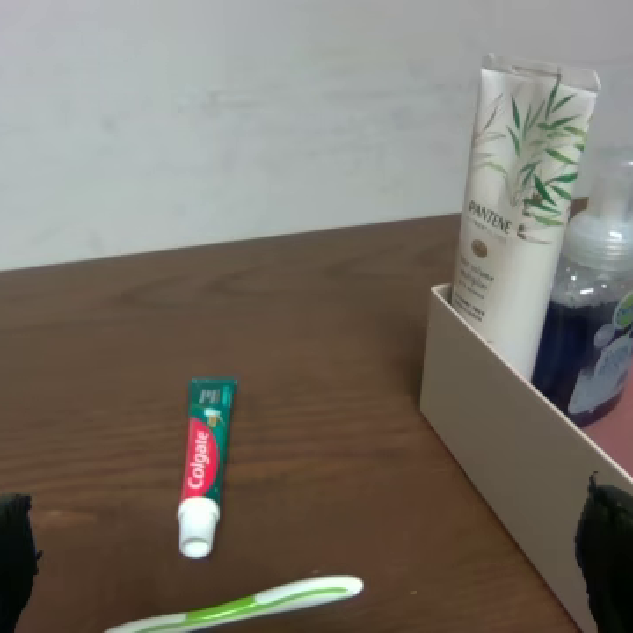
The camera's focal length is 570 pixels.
Q1. To get to the toothbrush located at (315, 591) in this view, which way must the bottle located at (603, 283) slide, left or right?
A1. Left.

Q2. The toothpaste tube located at (210, 389): which way does the toothbrush located at (315, 591) have to move to get there, right or left?
A2. Left.

Q3. To reach where the toothpaste tube located at (210, 389) sits, must the toothbrush located at (315, 591) move closer to the camera or farther from the camera?
A3. Farther.

Q4. Looking at this image, if the gripper moves 3 in forward, will the fingertips travel beyond the bottle located at (603, 283)?
A4. Nope.

Q5. The toothpaste tube located at (210, 389) is the goal: which vertical direction on screen gets the toothbrush located at (315, 591) there?
A5. Up.

Q6. in the photo, does the bottle located at (603, 283) have to go down or up to get to the toothpaste tube located at (210, 389)?
A6. Down.

